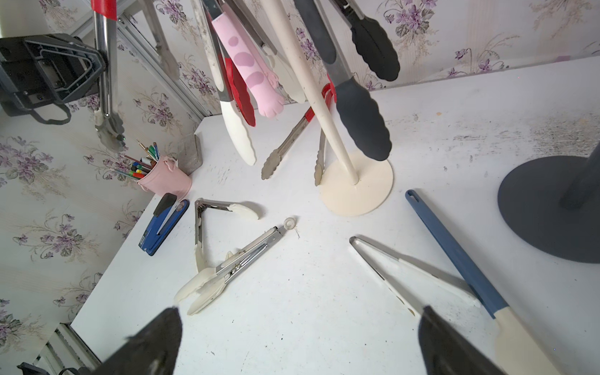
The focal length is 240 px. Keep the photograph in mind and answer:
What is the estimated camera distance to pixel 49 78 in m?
0.278

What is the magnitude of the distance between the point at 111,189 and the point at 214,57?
700 millimetres

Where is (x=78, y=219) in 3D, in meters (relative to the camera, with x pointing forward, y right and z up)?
(0.663, -0.622, -0.084)

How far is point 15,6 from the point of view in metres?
0.253

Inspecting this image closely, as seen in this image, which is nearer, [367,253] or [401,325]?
[401,325]

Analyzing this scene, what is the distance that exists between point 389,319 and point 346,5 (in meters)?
0.350

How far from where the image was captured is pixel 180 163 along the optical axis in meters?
0.740

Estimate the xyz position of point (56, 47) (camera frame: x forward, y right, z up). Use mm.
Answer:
(264, -274, 147)

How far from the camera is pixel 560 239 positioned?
0.295m

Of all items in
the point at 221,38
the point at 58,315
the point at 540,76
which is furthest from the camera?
the point at 58,315

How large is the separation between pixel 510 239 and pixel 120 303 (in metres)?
0.778

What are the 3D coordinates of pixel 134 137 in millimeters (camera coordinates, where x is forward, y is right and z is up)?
(768, -537, 152)

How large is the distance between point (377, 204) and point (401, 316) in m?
0.163

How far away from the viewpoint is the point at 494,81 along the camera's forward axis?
0.453 metres

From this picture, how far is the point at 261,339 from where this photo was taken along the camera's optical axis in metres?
0.384

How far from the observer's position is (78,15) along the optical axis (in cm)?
63.4

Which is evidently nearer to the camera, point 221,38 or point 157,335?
point 157,335

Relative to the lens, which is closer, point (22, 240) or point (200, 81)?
point (22, 240)

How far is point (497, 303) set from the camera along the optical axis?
261mm

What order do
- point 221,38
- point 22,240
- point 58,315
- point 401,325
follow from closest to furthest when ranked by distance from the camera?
point 221,38, point 401,325, point 22,240, point 58,315

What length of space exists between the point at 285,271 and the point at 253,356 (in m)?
0.128

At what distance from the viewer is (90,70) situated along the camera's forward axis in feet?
0.919

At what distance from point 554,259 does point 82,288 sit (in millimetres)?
1017
